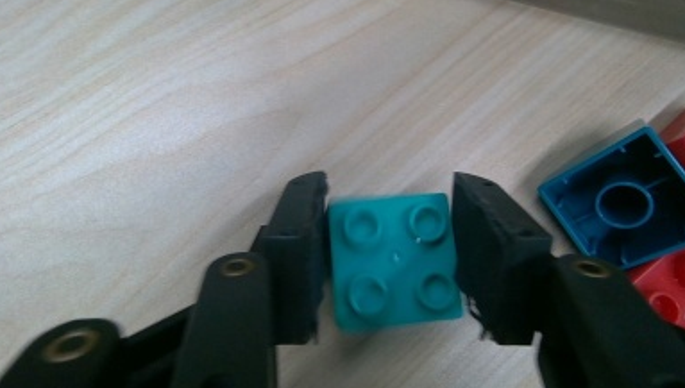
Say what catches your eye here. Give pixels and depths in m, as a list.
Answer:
- teal brick (392, 261): 0.089 m

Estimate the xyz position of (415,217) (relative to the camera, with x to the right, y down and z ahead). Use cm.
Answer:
(1.7, 0.5, 9.0)

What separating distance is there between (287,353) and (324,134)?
6.5 centimetres

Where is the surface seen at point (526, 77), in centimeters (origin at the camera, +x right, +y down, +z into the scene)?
(6.4, -4.0, 13.1)

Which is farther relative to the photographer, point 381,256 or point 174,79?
point 174,79

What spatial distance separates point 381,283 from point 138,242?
0.234 feet

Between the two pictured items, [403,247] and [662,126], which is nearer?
[403,247]

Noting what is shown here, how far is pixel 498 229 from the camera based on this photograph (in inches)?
2.91

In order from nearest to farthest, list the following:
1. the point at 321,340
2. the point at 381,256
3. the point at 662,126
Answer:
the point at 381,256 < the point at 321,340 < the point at 662,126

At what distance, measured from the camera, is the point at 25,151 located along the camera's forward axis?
0.12 metres

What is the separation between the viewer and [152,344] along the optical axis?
66mm

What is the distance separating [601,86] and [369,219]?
10.5cm

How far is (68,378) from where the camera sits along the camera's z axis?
0.05 meters

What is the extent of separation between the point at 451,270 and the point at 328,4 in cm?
9.8

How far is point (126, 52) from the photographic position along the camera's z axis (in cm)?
12.3

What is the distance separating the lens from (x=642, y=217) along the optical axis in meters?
0.10

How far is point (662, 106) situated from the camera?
5.22 inches

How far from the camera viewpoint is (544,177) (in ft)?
0.41
